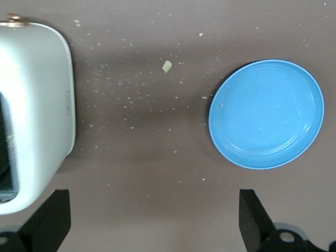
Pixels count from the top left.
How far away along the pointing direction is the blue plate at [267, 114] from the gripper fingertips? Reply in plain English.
To be level with the blue plate at [267, 114], the gripper must still advance 33.9 centimetres.
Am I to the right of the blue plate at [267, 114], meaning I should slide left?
no
